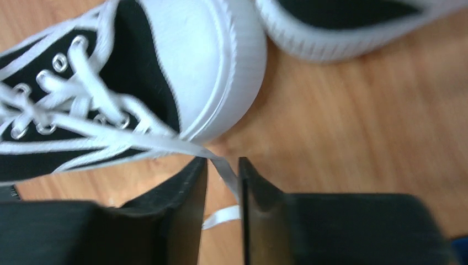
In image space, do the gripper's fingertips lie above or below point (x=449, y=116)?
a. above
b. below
b. below
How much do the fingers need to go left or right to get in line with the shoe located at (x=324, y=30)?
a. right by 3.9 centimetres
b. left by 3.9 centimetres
a. right by 3.9 centimetres
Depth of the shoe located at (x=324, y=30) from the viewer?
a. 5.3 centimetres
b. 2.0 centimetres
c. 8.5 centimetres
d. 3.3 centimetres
c. 8.5 centimetres
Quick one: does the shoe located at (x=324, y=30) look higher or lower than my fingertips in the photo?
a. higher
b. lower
a. higher
